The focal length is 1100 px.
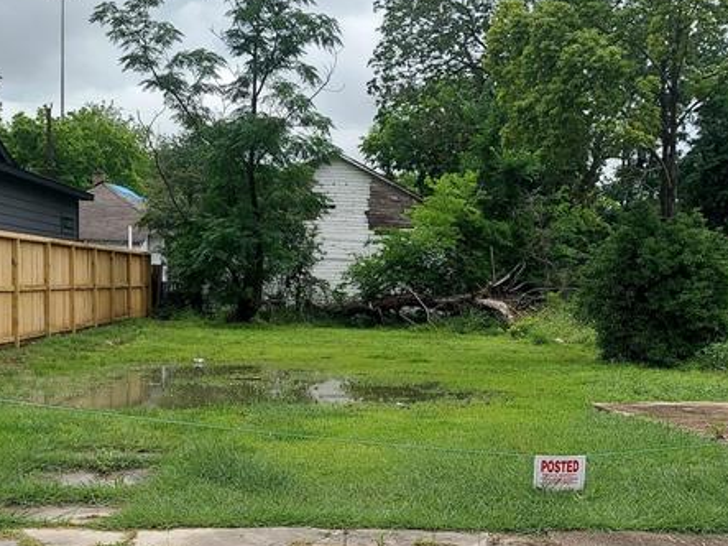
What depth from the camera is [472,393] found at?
45.9 ft

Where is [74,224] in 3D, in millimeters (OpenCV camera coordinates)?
(-7819, -1258, 32197)

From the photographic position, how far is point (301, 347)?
23.1 metres

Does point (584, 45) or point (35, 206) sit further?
point (35, 206)

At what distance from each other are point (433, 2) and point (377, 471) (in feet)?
140

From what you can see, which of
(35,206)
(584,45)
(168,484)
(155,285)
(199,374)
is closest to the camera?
(168,484)

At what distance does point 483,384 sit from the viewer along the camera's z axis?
1525 cm

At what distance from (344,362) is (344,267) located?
798 inches

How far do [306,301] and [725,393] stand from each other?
21.7 m

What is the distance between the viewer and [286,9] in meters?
31.7

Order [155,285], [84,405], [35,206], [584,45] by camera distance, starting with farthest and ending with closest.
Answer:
[155,285] > [35,206] > [584,45] > [84,405]

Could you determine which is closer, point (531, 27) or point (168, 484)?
point (168, 484)

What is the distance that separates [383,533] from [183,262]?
2657 centimetres

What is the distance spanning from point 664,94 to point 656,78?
1.86 feet

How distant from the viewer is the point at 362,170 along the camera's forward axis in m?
39.8

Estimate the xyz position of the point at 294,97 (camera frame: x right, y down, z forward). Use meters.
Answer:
(-1.82, -4.82, 31.83)

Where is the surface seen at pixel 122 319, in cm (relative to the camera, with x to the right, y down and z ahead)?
(-607, 126, 2949)

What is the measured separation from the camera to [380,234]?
1452 inches

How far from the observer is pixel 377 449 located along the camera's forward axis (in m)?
9.30

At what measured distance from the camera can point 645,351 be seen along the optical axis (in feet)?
59.7

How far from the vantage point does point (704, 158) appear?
3999 cm

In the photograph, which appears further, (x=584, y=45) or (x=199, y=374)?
(x=584, y=45)

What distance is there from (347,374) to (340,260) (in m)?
22.6
